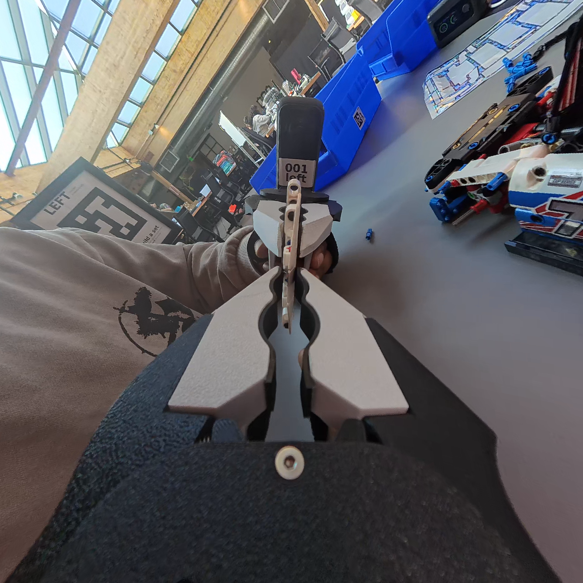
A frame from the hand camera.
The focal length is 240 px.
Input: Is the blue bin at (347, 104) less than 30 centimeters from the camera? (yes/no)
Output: No
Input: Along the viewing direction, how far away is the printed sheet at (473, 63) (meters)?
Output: It's 0.332 meters away.
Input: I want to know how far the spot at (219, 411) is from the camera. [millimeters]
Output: Roughly 63 millimeters from the viewpoint.
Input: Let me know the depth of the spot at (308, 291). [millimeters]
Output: About 109 millimeters from the camera.
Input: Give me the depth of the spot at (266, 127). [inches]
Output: Depth: 136.9 inches.
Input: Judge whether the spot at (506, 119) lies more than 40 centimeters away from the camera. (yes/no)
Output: No
